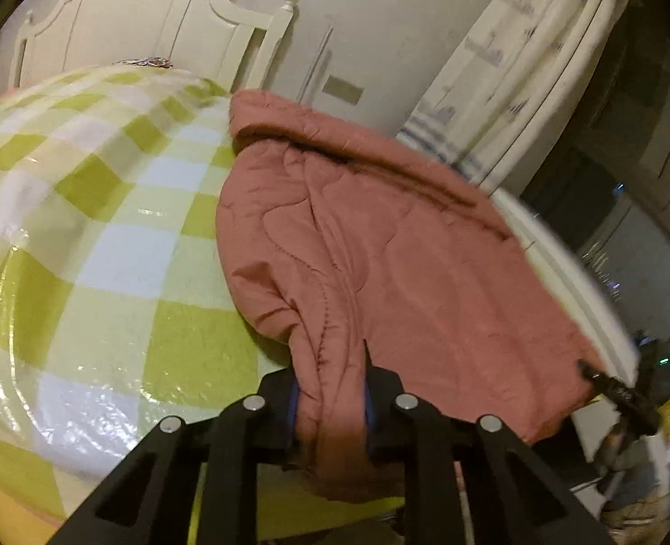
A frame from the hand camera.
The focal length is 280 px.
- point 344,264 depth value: 6.9in
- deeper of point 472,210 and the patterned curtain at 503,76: the patterned curtain at 503,76
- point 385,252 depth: 8.7in
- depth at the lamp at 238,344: no lamp visible
